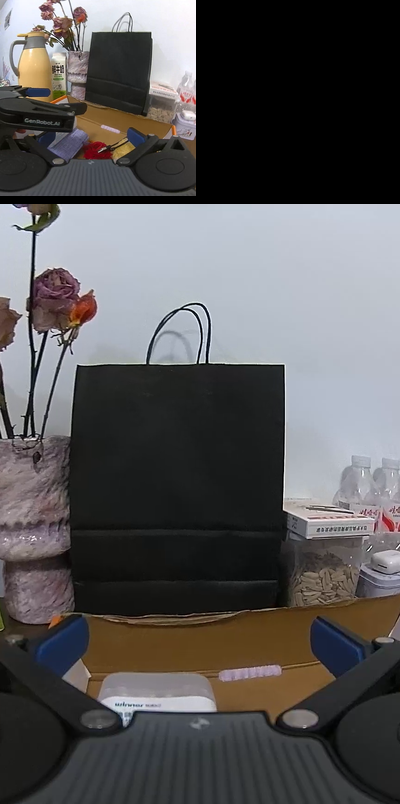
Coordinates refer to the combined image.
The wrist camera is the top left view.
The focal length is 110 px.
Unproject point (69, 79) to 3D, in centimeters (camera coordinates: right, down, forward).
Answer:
(-13.0, -8.6, 50.5)

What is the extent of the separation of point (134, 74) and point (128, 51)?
0.274 feet

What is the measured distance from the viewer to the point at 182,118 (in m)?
0.30

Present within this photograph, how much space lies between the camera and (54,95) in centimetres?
52.4

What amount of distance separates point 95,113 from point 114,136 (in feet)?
0.28

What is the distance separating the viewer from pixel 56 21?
345 mm

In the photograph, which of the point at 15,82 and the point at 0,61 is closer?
the point at 15,82

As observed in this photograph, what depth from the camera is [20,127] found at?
0.280 ft

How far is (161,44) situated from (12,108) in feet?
1.67

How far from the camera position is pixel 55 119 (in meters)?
0.10

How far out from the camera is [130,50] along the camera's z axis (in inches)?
13.91

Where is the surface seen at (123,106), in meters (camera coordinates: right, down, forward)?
(0.097, 0.032, 0.417)

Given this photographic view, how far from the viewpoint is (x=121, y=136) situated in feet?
0.93

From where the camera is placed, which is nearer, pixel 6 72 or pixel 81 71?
pixel 81 71

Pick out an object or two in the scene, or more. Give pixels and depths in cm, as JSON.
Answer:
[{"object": "open cardboard box", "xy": [122, 120], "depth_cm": 28.4}]

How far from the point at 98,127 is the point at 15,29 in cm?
154.4

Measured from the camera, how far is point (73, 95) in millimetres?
541

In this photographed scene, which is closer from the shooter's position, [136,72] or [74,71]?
[136,72]
